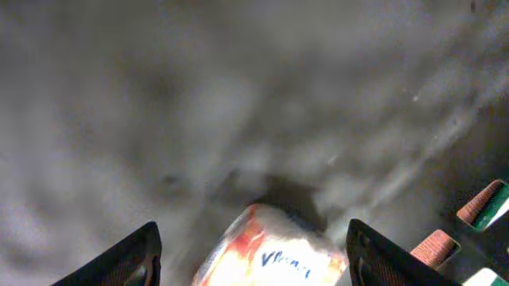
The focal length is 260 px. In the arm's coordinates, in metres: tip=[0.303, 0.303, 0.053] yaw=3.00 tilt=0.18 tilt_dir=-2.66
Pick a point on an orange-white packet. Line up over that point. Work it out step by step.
Orange-white packet: at (270, 254)
Going straight down, the gripper lands at: (242, 186)
Offset right in the picture ≈ 0.010 m
Offset up in the picture ≈ -0.023 m
Picture right, in the arm's axes = (cos(yaw), sin(yaw)) = (cos(3.00), sin(3.00)) = (-0.990, 0.141)
Picture up, in the arm's axes = (-sin(yaw), cos(yaw)) = (-0.141, -0.990)
Move = offset right × picture right + offset up × picture up = 0.010 × (-0.990, 0.141) + (-0.023) × (-0.141, -0.990) = (-0.007, 0.024) m
New position = tip + move = (0.303, 0.303) + (-0.007, 0.024) = (0.296, 0.327) m
Distance to move = √((-0.007)² + 0.024²) = 0.025 m
Lined up to begin with (within 0.02 m)? 0.025 ≥ 0.02, so no
